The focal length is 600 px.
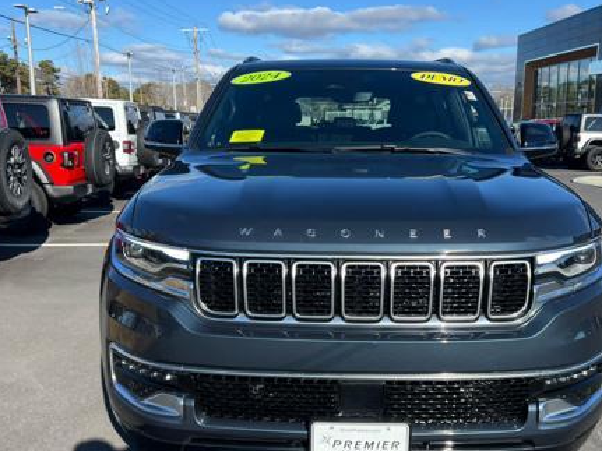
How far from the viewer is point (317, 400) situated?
2008mm

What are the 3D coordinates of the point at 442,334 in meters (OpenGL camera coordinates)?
(0.47, -0.36, -1.97)

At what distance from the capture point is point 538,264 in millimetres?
2031

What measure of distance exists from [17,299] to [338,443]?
4.62m

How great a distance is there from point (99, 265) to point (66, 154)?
117 inches

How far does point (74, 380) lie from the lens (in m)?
3.78

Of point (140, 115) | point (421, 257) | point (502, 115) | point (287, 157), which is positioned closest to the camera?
point (421, 257)

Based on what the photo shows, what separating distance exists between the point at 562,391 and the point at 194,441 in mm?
1285

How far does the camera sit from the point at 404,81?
3627 mm

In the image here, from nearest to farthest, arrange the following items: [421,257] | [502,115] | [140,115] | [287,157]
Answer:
[421,257] → [287,157] → [502,115] → [140,115]

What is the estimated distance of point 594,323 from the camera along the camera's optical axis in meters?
2.07

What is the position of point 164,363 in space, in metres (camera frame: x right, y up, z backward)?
(-0.46, -0.47, -2.04)

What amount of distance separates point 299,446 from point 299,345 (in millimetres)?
363

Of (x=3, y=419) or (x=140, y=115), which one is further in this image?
(x=140, y=115)

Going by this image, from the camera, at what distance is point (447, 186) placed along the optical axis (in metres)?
2.37

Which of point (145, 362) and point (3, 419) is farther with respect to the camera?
point (3, 419)

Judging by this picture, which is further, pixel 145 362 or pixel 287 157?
pixel 287 157

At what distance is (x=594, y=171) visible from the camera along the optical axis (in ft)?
71.3

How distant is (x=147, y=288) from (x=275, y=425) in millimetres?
650

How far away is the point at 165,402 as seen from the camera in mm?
2085

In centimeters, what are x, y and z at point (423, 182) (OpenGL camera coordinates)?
(50, 18, -244)

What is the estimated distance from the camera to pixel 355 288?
200 cm

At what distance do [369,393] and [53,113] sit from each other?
28.4 ft
